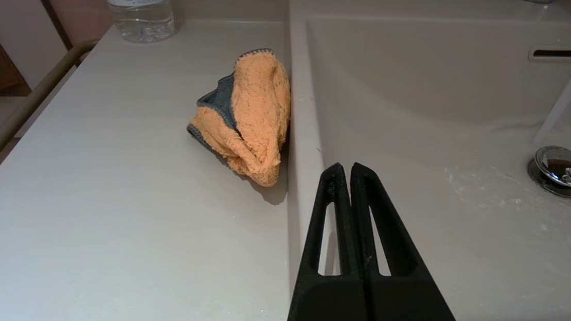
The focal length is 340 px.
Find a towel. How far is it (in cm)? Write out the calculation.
Pixel: (243, 116)
Endpoints: (223, 158), (288, 81)
Apparent size = √((288 − 223)² + (158 − 81)²) = 101 px
True size ≈ 7.2 cm
Distance from the camera = focal length × true size ÷ apparent size = 340 × 7.2 ÷ 101 = 24.2 cm
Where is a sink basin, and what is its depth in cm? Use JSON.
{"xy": [425, 215], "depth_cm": 29.7}
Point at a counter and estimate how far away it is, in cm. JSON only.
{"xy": [117, 215], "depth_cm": 23.5}
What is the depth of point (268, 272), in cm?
21.1
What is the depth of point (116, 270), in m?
0.207
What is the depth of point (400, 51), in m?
0.379
